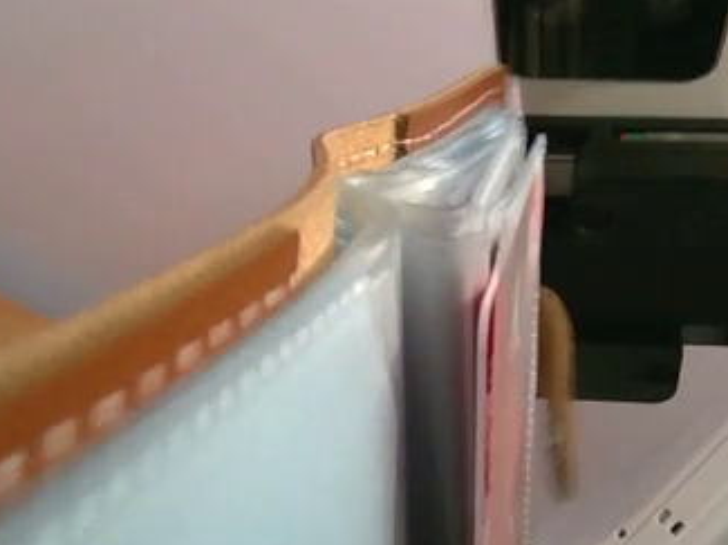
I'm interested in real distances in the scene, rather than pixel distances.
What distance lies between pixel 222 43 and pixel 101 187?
0.171m

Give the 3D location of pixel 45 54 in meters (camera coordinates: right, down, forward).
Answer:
(-0.272, -0.185, 0.817)

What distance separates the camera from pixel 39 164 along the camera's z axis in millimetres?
837

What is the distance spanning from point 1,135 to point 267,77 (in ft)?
0.839

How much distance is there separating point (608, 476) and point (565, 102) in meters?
0.637

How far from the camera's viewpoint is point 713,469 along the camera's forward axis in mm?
470

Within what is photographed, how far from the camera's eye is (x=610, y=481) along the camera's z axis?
2.542 feet

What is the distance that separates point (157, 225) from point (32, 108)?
148mm

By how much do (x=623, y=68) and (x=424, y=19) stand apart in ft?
1.916

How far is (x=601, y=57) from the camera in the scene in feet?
0.562

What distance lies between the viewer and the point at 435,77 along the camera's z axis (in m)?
0.739

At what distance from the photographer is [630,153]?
0.607 feet

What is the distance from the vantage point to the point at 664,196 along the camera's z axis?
180 mm

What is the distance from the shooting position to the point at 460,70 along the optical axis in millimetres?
734

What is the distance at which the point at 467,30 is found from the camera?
72.7 centimetres

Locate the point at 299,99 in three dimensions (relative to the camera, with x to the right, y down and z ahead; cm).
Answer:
(-5.2, -14.4, 77.0)

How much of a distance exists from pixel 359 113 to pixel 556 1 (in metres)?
0.604

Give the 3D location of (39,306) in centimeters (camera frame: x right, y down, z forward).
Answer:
(-30.1, 3.4, 86.0)
